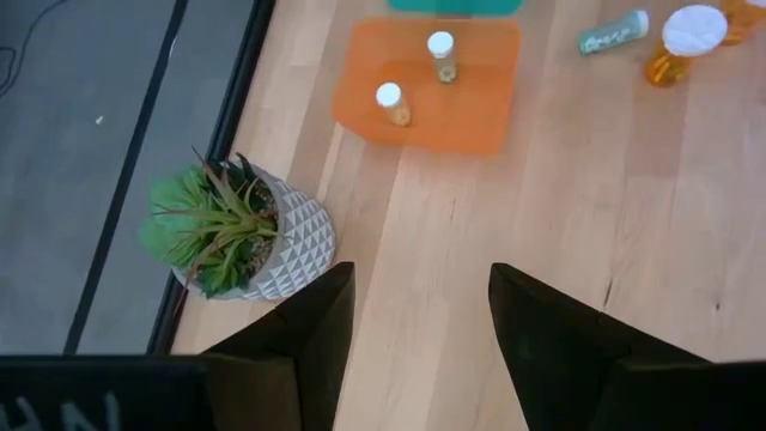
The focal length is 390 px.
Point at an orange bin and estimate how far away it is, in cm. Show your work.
Pixel: (461, 109)
Edges: (343, 68), (513, 90)
Span in pixels = √((513 − 343)² + (90 − 68)²) = 171 px
True span ≈ 19.4 cm
Distance from the camera = focal length × true span ÷ span in pixels = 390 × 19.4 ÷ 171 = 44.2 cm
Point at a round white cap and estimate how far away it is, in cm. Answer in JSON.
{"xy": [389, 91], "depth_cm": 41.1}
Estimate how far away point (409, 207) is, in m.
0.446
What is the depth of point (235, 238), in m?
0.325
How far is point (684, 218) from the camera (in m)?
0.369
